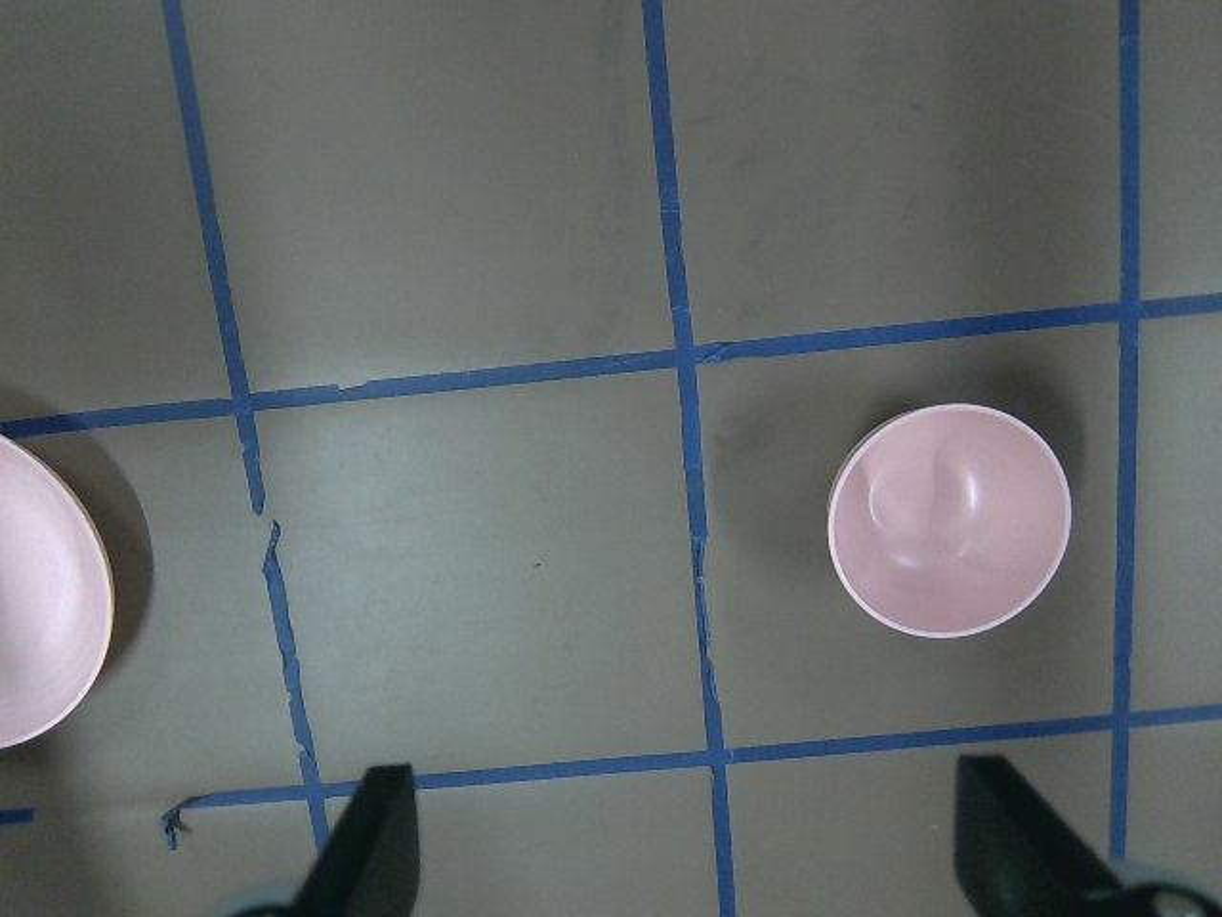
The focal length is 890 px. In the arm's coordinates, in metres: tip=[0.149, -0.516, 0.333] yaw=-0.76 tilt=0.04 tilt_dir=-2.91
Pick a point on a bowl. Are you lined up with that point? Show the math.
Bowl: pixel (948, 511)
Spot straight below the gripper: (650, 477)
Gap right in the image ≈ 0.164 m
Gap up in the image ≈ -0.021 m
Image right, in the arm's axes = (cos(yaw), sin(yaw)) = (cos(-0.76), sin(-0.76)) = (0.725, -0.689)
Image up, in the arm's axes = (-sin(yaw), cos(yaw)) = (0.689, 0.725)
Move = gap right * image right + gap up * image up = 0.164 * (0.725, -0.689) + (-0.021) * (0.689, 0.725) = (0.104, -0.128) m
Target = tip + move = (0.149, -0.516) + (0.104, -0.128) = (0.253, -0.644) m
Distance to move = sqrt(0.104^2 + (-0.128)^2) = 0.165 m
Lined up (within 0.02 m)? 0.165 >= 0.02, so no
